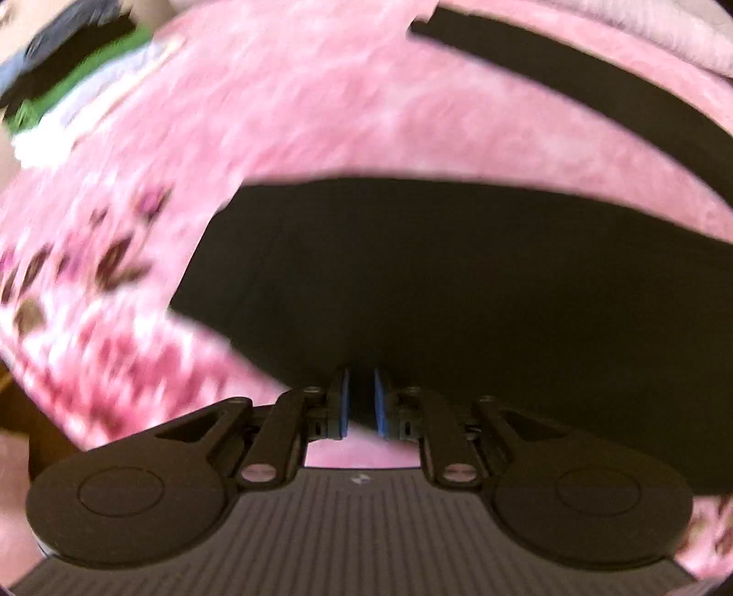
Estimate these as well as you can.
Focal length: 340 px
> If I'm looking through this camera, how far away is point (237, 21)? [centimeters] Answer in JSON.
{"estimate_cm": 49.1}
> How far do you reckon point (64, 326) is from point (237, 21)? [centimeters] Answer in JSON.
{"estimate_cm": 63.7}
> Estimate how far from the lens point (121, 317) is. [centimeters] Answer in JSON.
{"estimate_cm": 20.1}
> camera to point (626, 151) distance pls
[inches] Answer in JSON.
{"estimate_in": 8.8}
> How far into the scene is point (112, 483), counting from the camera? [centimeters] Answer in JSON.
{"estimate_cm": 4.8}
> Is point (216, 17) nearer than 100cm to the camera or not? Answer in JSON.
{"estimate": true}
